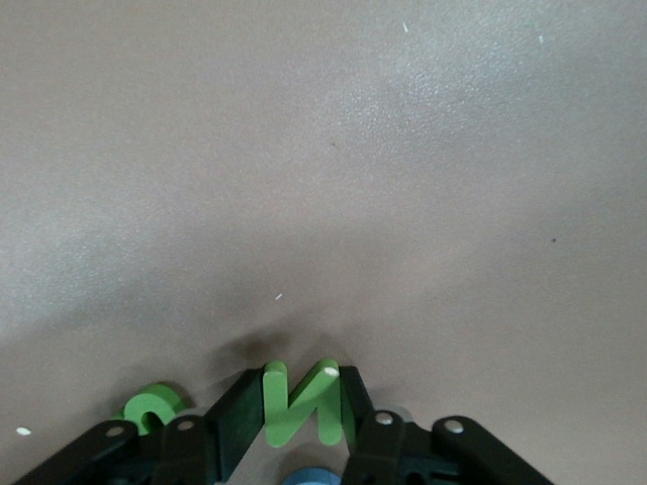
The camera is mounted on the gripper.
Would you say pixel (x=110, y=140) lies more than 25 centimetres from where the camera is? no
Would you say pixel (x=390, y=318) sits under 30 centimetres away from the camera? yes
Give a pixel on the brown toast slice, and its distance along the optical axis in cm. I can't tell, because I don't see any brown toast slice.
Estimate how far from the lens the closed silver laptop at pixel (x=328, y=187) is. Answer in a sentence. No closed silver laptop in view, so I can't say.
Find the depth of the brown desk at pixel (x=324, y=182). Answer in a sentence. The estimated depth of the brown desk at pixel (x=324, y=182) from the camera is 14.4 centimetres.
